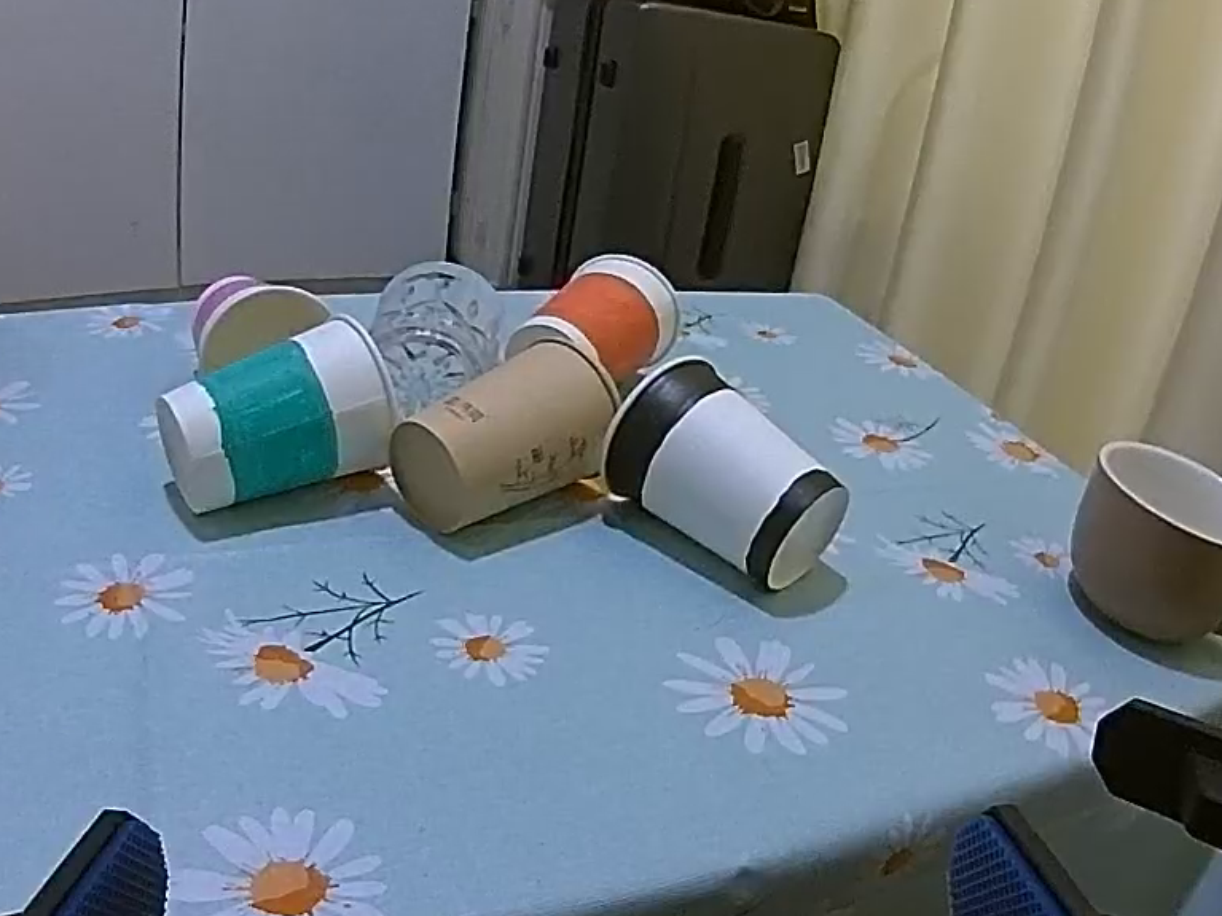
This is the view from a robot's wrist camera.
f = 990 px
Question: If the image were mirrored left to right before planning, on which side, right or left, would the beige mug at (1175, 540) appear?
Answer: left

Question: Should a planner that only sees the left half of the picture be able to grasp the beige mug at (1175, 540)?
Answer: no

